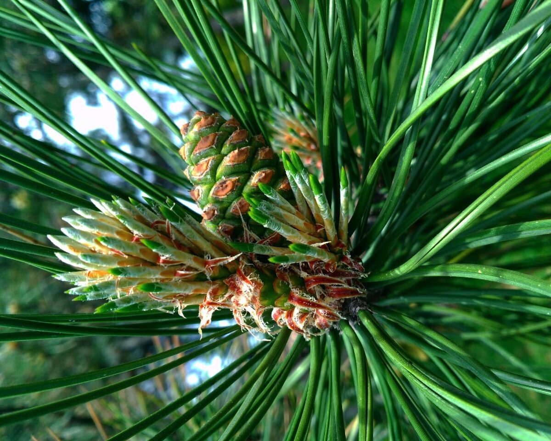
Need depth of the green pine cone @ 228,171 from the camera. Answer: ~14.6 centimetres
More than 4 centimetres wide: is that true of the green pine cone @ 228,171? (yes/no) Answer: No
